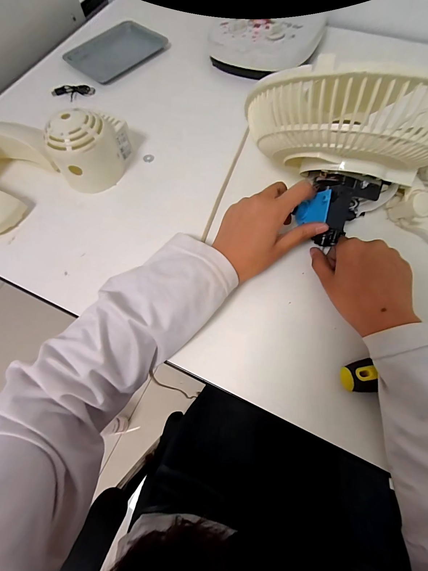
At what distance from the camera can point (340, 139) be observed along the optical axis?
255mm

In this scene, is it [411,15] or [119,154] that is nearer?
[119,154]

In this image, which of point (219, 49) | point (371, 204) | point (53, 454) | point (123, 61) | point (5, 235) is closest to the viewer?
point (53, 454)

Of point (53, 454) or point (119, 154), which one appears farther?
point (119, 154)

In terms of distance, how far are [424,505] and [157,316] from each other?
260 millimetres

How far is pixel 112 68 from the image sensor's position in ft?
1.628

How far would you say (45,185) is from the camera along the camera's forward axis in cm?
38.5

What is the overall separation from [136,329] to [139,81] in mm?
478

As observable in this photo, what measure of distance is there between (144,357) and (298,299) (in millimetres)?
178

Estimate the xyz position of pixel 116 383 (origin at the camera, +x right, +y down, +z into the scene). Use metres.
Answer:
(-0.090, 0.091, 0.251)

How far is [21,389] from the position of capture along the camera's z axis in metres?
0.212

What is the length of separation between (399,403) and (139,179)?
1.302 feet

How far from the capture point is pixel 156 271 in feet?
0.916

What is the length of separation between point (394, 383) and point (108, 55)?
0.688 meters

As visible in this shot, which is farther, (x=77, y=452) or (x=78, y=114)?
(x=78, y=114)

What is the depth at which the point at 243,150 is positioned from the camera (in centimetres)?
40.1

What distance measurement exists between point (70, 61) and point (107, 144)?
30.7cm

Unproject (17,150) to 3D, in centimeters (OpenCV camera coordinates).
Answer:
(-27.5, -18.9, 37.9)

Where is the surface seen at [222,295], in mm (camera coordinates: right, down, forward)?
(9, 11, 276)

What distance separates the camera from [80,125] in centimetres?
32.6

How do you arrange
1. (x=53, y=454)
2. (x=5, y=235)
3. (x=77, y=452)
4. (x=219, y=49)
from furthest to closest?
(x=219, y=49) > (x=5, y=235) > (x=77, y=452) > (x=53, y=454)

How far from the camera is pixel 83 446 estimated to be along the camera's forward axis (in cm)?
24.3

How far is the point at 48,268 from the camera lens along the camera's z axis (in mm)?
334
